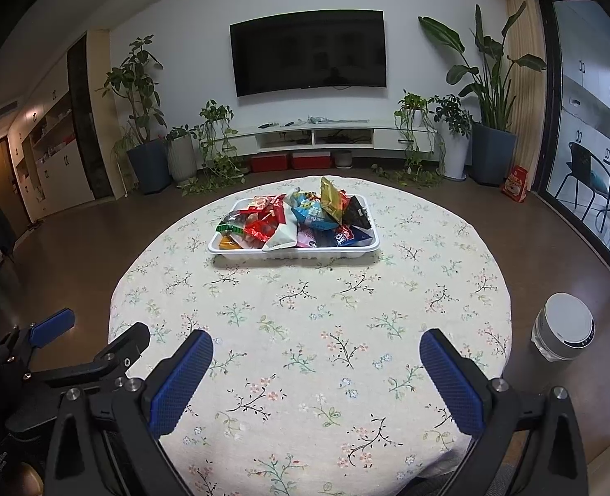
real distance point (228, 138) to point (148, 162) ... 0.9 metres
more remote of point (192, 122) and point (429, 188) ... point (192, 122)
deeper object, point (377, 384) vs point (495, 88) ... point (495, 88)
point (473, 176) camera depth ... 1.9 metres
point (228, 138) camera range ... 2.0 metres
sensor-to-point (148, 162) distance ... 2.1 metres
